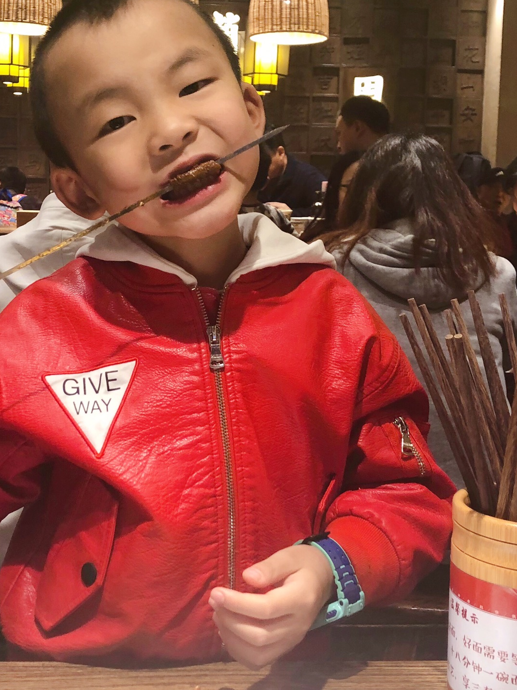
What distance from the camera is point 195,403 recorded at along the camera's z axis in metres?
1.02

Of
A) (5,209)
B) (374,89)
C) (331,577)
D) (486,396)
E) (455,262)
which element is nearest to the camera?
(486,396)

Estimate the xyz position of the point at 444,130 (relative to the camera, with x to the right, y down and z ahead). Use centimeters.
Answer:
(179, -207, 891)

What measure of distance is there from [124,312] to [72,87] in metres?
0.26

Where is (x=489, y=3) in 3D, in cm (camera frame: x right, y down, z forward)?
(222, -329, 885)

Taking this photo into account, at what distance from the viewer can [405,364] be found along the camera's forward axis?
110 cm

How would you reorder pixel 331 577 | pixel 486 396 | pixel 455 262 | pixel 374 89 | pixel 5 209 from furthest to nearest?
pixel 374 89 → pixel 5 209 → pixel 455 262 → pixel 331 577 → pixel 486 396

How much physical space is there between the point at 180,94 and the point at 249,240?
0.89 ft

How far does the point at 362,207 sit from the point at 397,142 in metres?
0.18

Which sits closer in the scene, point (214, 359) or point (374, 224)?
point (214, 359)

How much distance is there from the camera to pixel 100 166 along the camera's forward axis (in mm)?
985

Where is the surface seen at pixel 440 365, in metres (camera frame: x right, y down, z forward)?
(0.14, 0.02, 0.73)

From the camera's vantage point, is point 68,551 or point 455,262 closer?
point 68,551

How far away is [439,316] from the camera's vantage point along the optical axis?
7.21 ft

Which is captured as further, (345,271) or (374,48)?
(374,48)

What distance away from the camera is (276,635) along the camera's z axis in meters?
0.83

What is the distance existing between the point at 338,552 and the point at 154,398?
0.26 meters

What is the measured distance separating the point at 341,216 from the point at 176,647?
1.52 metres

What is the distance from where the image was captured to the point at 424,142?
7.23 ft

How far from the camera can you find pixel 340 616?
924mm

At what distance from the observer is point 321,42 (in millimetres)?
7695

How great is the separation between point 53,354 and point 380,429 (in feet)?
1.25

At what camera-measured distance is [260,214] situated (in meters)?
1.18
